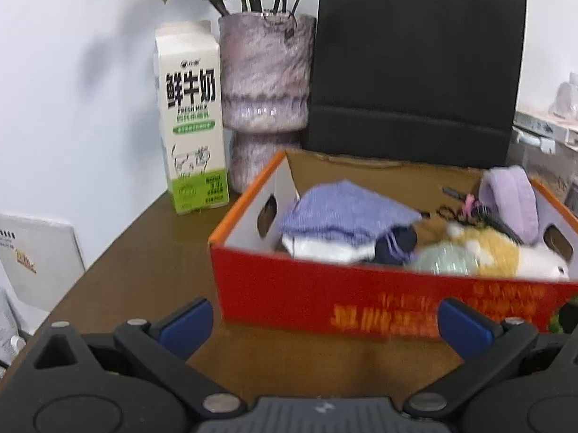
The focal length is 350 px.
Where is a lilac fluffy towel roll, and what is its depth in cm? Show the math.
Location: (342, 211)
Opposite edges: (295, 204), (411, 223)
Apparent span = √((411 − 295)² + (223 − 204)²) = 118 px
Real span ≈ 10.6 cm
Distance = focal length × real span / apparent span = 350 × 10.6 / 118 = 31.4 cm
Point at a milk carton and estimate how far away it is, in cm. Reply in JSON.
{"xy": [187, 68], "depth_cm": 34.6}
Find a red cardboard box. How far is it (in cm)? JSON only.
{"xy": [263, 288], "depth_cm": 23.6}
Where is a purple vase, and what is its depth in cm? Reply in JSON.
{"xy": [266, 51], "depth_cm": 36.5}
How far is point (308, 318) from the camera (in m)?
0.245
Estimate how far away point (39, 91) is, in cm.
51.3
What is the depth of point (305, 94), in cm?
41.2
